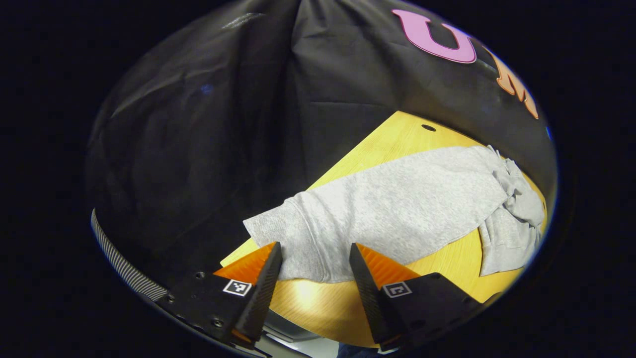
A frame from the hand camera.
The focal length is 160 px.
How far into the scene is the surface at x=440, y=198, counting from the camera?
17.8 centimetres.
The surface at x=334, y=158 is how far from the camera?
70.3 centimetres.
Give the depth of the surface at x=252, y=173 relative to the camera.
46.2 centimetres.
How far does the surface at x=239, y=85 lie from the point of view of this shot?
28.7 centimetres.
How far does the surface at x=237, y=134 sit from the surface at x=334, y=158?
44.6 centimetres.
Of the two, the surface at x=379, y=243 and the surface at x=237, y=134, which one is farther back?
The surface at x=237, y=134.
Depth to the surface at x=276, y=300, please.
10.6 centimetres.
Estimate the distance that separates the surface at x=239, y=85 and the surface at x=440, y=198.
49.0 centimetres.
